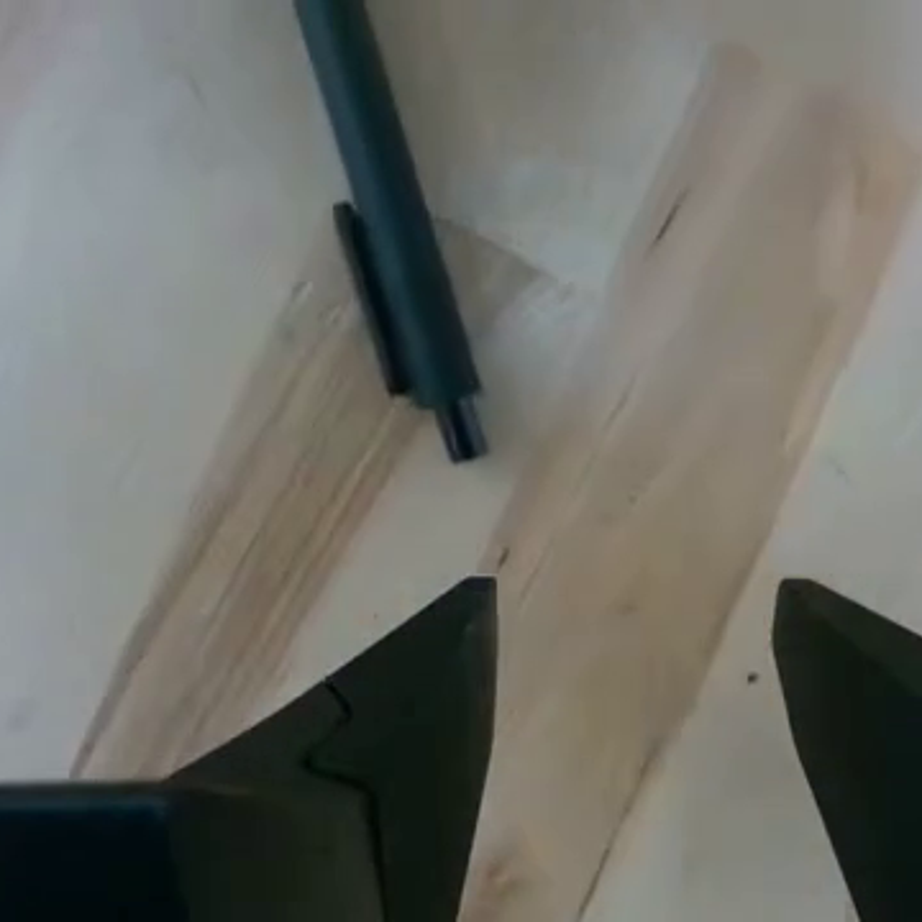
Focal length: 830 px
- What's the sideways correction so the jaws line up with the dark pen (centimeters)?
= 3.7 left
- In the approach direction, what's the distance between the fingertips and the dark pen (centimeters)?
= 3.1
